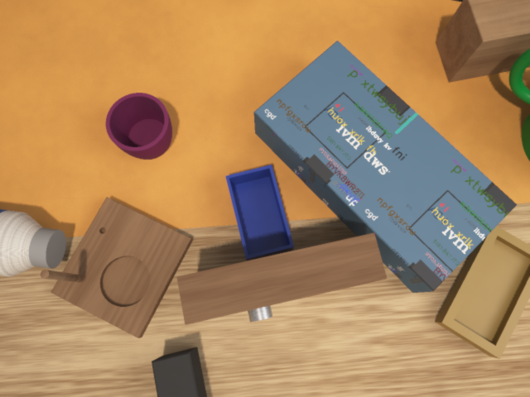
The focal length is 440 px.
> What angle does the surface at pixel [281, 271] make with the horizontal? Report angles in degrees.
0
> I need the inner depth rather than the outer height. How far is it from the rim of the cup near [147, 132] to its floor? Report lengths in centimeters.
3.5
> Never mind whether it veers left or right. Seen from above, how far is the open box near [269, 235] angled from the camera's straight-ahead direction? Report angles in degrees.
15
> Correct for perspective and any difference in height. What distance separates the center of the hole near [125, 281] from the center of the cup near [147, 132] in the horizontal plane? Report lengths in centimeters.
12.5
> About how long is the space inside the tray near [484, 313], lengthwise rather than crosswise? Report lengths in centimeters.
7.7
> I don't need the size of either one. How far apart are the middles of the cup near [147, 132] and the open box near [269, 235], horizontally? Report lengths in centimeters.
12.1
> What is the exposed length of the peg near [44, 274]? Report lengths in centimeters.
6.0
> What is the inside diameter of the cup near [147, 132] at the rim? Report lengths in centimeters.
4.4
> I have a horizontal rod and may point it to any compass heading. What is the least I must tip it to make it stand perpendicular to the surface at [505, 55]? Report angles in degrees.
0
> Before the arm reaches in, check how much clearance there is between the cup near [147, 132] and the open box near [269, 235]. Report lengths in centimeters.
5.7
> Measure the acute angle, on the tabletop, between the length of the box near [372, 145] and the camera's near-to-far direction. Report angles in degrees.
43
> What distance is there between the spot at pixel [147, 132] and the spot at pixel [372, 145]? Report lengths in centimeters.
19.2
